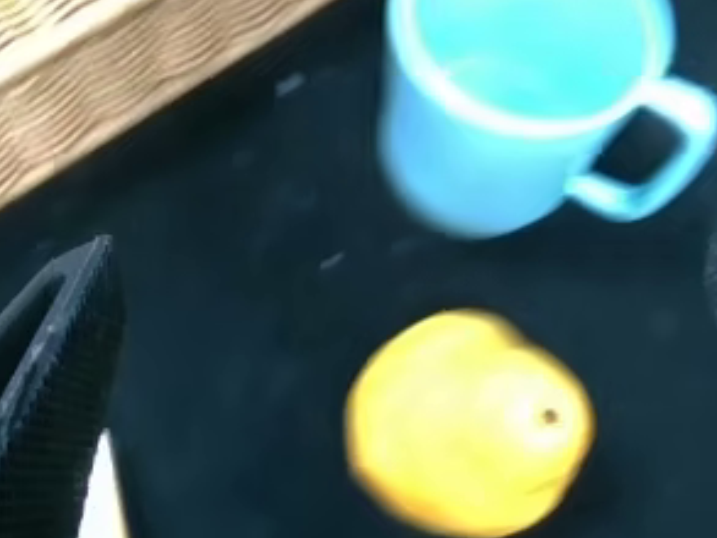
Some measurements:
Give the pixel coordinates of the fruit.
(471, 429)
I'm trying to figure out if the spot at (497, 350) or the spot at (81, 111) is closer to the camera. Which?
the spot at (497, 350)
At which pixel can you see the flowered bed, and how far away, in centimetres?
I can't tell, because I don't see any flowered bed.
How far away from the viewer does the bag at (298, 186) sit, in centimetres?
I can't find the bag in this picture.
